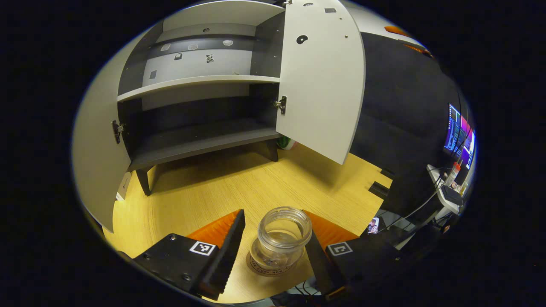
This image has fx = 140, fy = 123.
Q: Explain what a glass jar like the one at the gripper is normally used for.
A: It is normally used for storing food or other small items.
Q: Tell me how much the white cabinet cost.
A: I can't tell the cabinet's price from the photo.
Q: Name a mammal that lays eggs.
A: The platypus is a mammal that lays eggs.
Q: what is distance of the yellow wood-grain tabletop seen at x=213, y=192 to the camera
A: 0.31 meters
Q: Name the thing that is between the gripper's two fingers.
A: a clear glass jar
